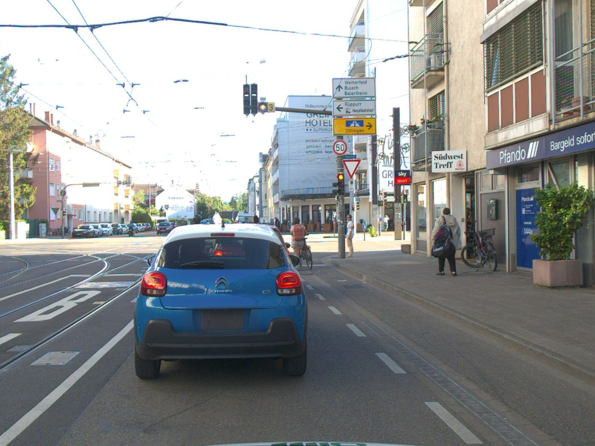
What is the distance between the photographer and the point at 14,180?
58.5 meters

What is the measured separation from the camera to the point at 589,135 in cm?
1079

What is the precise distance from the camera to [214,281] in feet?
18.2

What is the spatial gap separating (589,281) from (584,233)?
2.91 ft

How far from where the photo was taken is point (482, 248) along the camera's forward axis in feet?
52.7

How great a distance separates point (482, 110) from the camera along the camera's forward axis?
16542 millimetres

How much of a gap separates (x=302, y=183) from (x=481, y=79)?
57545 millimetres

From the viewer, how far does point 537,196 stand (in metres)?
11.9

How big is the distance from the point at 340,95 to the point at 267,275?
60.5 ft

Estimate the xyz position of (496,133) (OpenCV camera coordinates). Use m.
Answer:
(4.72, -2.03, 14.31)

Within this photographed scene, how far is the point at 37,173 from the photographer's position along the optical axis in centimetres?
6799

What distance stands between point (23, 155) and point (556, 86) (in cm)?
5668

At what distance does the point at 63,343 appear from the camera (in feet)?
24.9

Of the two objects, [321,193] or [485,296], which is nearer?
[485,296]

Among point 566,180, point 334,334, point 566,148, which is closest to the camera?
point 334,334

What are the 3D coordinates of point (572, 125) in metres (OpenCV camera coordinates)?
(5.12, -1.73, 11.25)

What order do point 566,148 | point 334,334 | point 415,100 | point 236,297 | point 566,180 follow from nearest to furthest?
point 236,297
point 334,334
point 566,148
point 566,180
point 415,100

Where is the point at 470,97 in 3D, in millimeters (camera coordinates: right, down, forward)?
(5000, -3462, 17390)

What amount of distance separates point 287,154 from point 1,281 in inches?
2342

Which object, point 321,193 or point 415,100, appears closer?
point 415,100

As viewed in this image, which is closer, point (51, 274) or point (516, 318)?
point (516, 318)

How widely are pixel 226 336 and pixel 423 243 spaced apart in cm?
1768

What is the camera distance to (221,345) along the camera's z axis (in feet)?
17.8
